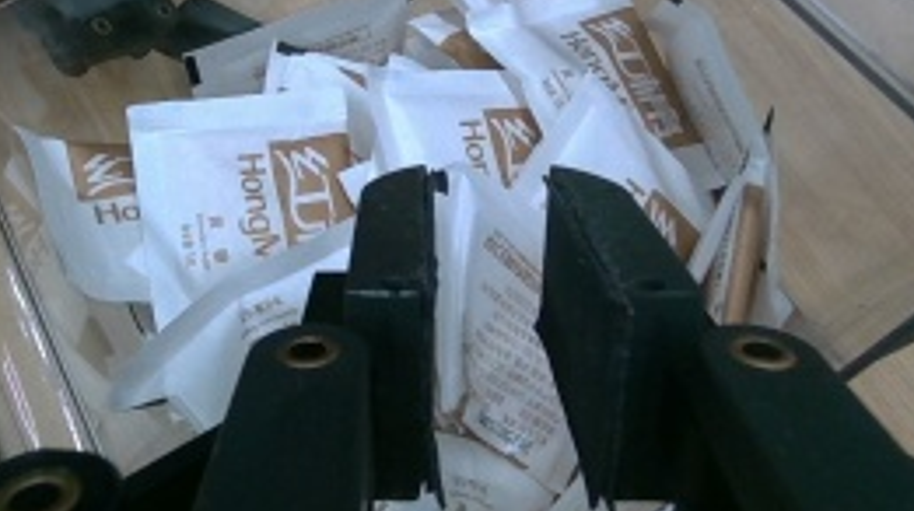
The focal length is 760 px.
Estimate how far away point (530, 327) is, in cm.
15.7
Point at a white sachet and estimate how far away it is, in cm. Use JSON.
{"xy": [82, 173], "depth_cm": 17.7}
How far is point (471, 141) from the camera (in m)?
0.177
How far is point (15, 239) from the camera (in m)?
0.131
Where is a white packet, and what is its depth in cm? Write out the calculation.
Position in the image: (239, 155)
Edge pixels: (146, 215), (344, 192)
Span in pixels = sqrt((344 - 146)^2 + (215 - 192)^2) = 199 px
True span: about 4.3 cm
Distance from the camera = focal length * true span / span in pixels = 760 * 4.3 / 199 = 16.4 cm
